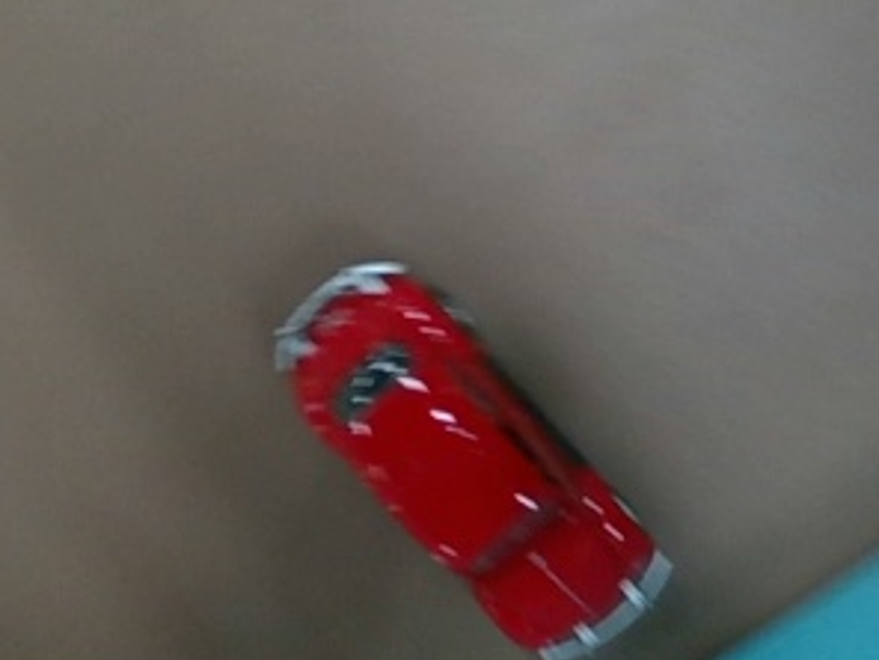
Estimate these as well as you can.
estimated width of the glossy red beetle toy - 4.3 centimeters.
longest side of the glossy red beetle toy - 11.4 centimeters.
